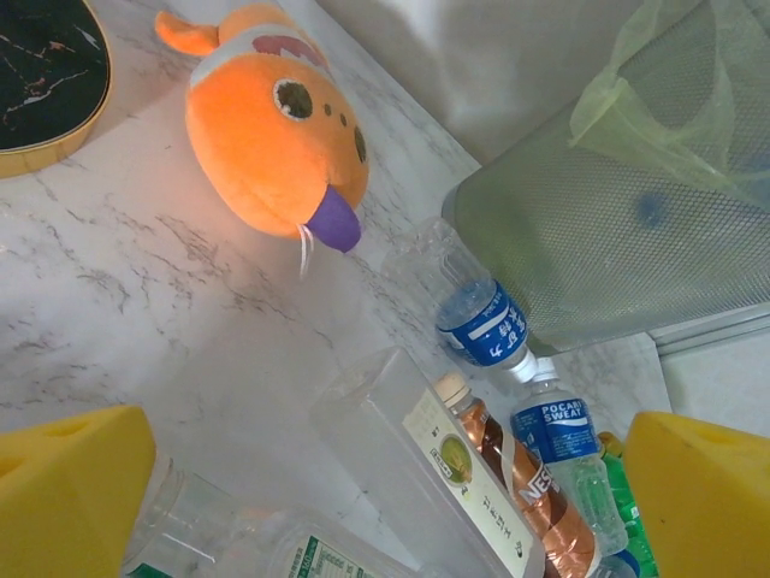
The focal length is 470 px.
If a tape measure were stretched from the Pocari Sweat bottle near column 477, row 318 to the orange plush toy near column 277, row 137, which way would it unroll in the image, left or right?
Left

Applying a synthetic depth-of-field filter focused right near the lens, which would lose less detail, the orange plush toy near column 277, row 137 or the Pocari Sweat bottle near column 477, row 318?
The orange plush toy

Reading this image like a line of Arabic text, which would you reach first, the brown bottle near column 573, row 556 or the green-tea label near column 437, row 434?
The brown bottle

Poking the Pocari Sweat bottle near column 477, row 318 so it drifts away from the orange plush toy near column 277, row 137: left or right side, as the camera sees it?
Left

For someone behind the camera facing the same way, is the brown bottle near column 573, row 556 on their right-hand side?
Yes

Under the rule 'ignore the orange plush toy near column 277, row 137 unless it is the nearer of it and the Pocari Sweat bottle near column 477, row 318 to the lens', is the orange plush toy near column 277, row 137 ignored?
No

